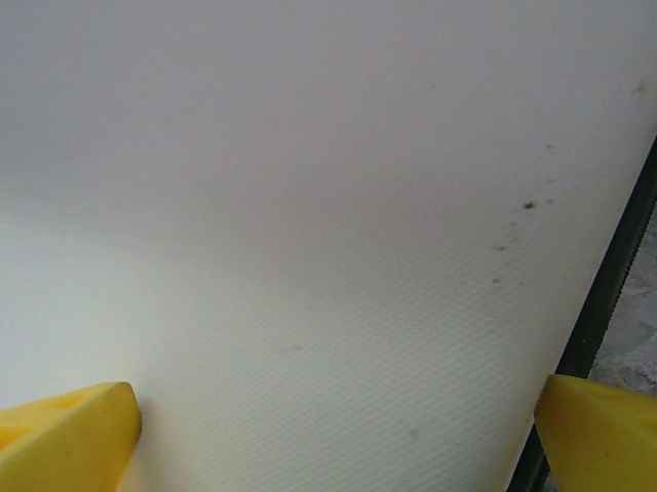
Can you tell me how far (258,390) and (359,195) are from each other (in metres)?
0.054

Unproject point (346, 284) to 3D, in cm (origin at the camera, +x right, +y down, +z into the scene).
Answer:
(0.4, 0.9, 9.8)

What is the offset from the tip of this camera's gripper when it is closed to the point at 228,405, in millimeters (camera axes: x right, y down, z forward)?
(-26, 3, 4)

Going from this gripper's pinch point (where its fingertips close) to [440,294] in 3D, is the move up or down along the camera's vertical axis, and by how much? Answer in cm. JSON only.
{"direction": "up", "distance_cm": 2.4}

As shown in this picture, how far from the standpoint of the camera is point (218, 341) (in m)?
0.102

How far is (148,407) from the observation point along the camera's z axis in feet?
0.335

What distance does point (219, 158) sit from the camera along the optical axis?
0.383ft

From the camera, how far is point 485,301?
0.297ft

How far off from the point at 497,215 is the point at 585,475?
5.5cm

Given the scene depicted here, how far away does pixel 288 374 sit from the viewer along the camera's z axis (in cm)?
9.5

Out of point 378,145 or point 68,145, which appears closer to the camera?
point 378,145

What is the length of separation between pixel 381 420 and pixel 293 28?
4.50 inches

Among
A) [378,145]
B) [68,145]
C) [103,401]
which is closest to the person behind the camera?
[103,401]

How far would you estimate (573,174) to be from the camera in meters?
0.093

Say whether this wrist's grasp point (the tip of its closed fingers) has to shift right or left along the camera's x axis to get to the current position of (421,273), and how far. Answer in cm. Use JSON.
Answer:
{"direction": "right", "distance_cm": 2.0}

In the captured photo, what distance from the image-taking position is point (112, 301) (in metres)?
0.114

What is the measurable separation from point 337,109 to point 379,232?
1.49 inches

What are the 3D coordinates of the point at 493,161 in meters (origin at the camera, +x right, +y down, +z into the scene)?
(0.040, -0.021, 0.097)

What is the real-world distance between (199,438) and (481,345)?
0.070 meters

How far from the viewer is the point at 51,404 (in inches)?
3.10

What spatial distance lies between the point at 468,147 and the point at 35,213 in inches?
5.38

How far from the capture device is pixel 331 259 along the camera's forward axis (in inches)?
3.94

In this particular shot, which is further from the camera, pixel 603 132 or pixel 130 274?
pixel 130 274

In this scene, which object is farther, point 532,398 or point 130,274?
point 130,274

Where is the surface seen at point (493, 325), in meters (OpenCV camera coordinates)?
(0.037, 0.018, 0.090)

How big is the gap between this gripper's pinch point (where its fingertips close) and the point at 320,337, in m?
0.014

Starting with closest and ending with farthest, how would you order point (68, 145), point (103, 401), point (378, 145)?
point (103, 401), point (378, 145), point (68, 145)
